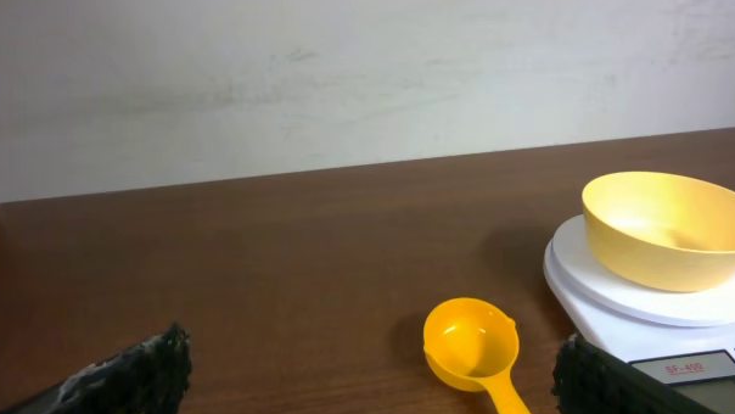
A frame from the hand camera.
Camera distance of the pale-yellow bowl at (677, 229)?
around 13.2 inches
How much reach is still needed along the approach axis to get level with the white scale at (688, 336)?
around 5.2 inches
What's the horizontal offset of the pale-yellow bowl from the tool tip in this view?
right: 10.1 inches
left/right distance from the fingertips to the white scale
right: 8.3 inches
